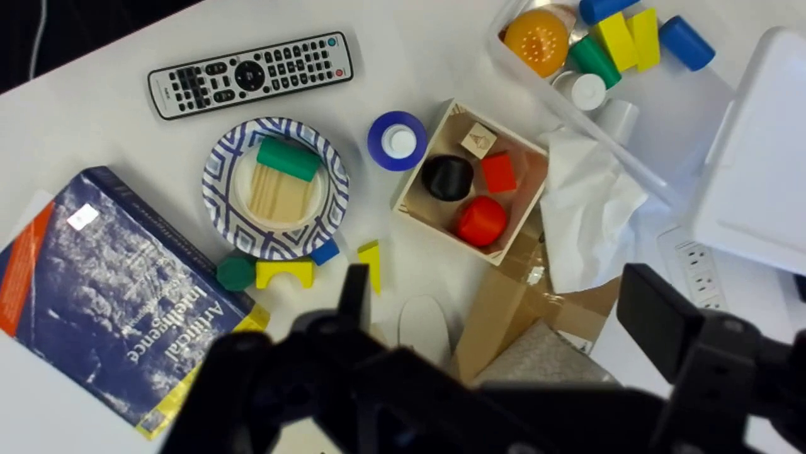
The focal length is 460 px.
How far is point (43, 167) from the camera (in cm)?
49.4
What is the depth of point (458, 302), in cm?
58.1
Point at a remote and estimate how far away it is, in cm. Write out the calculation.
Position in the image: (219, 82)
Opposite edges: (151, 97), (349, 54)
Size in pixels = √((349 − 151)² + (97 − 54)²) = 203 px
Real size ≈ 20.8 cm
Depth = focal length × real size / size in pixels = 460 × 20.8 / 203 = 47.1 cm
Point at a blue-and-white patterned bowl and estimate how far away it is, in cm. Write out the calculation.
Position in the image: (269, 243)
Opposite edges: (202, 188), (348, 188)
Size in pixels = 348 − 202 = 146 px
Real size ≈ 15.2 cm
Depth = focal length × real size / size in pixels = 460 × 15.2 / 146 = 47.9 cm
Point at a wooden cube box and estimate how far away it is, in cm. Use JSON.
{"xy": [435, 213], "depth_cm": 55.5}
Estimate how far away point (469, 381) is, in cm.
56.7
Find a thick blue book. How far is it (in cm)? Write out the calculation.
Position in the image: (118, 308)
Opposite edges: (60, 370), (182, 236)
Size in pixels = √((182 − 60)² + (370 − 236)²) = 181 px
Real size ≈ 18.5 cm
Depth = focal length × real size / size in pixels = 460 × 18.5 / 181 = 47.0 cm
